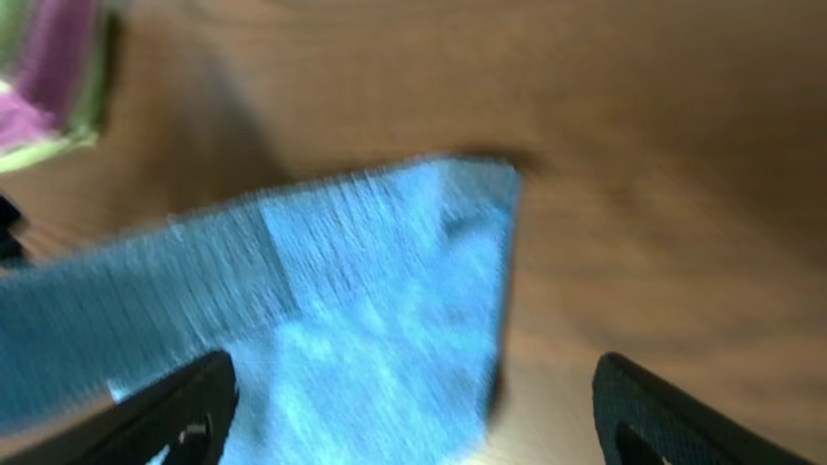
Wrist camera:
the blue cloth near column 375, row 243 lateral displacement from the jaws: left by 2.0 cm
end effector to the blue cloth axial: 13.8 cm
